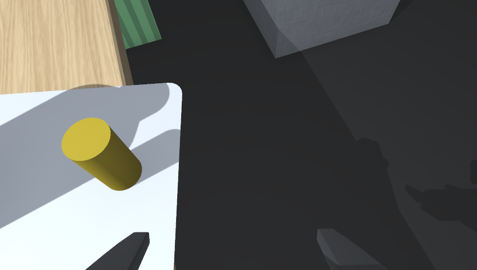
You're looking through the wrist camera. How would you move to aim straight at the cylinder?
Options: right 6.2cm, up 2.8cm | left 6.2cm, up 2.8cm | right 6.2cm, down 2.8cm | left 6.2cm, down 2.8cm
left 6.2cm, up 2.8cm
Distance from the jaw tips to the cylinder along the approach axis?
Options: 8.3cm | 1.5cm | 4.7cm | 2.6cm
2.6cm
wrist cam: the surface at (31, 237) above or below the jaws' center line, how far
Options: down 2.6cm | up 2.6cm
down 2.6cm
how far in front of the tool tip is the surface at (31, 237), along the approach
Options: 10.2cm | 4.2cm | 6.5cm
4.2cm
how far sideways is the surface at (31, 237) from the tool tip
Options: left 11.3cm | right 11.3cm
left 11.3cm
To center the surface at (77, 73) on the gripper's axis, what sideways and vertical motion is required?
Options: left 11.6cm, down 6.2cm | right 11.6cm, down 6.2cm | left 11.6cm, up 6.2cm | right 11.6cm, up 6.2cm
left 11.6cm, up 6.2cm
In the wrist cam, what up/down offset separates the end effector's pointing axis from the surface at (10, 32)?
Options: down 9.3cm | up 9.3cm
up 9.3cm
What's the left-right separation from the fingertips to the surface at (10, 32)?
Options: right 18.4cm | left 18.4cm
left 18.4cm
